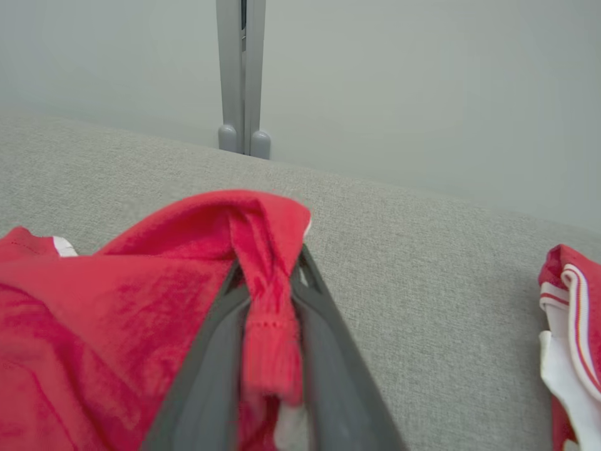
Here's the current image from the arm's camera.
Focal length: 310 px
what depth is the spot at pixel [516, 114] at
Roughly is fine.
51 cm.
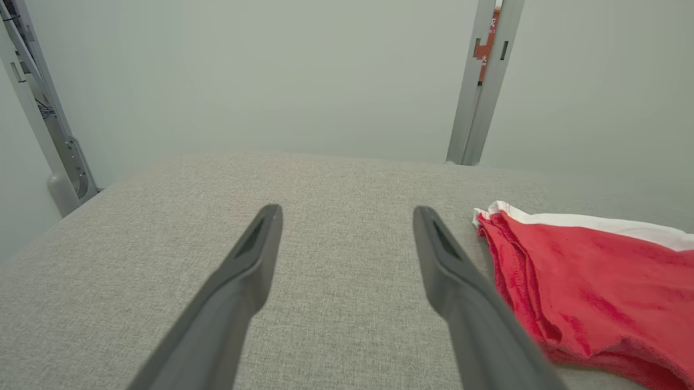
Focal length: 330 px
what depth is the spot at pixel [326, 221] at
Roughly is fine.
32 cm.
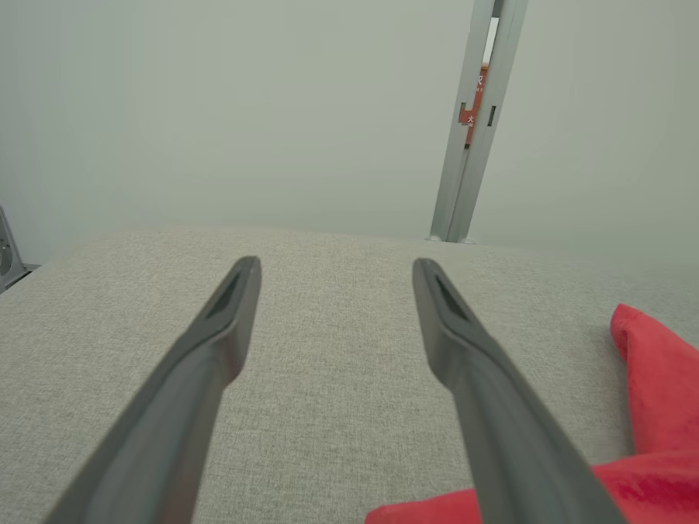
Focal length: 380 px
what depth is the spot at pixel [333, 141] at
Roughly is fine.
71 cm.
